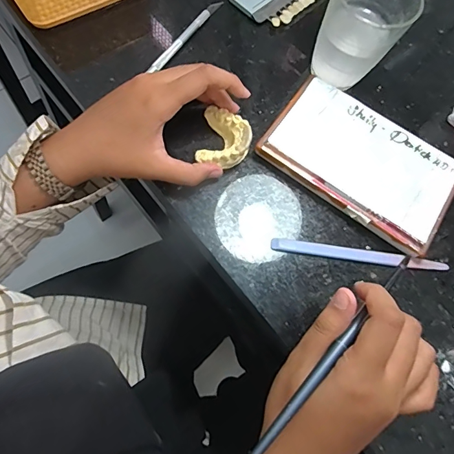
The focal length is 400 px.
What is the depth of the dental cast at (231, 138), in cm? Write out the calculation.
Endpoints: (237, 114), (221, 169)
True span ≈ 4.8 cm
Span in pixels = √((237 − 221)² + (169 − 114)²) = 57 px
Distance from the camera = focal length × true span ÷ span in pixels = 400 × 4.8 ÷ 57 = 33.7 cm
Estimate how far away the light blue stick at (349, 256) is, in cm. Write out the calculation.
Endpoints: (270, 244), (449, 267)
True span ≈ 14.2 cm
Span in pixels = √((449 − 270)² + (267 − 244)²) = 180 px
Distance from the camera = focal length × true span ÷ span in pixels = 400 × 14.2 ÷ 180 = 31.6 cm
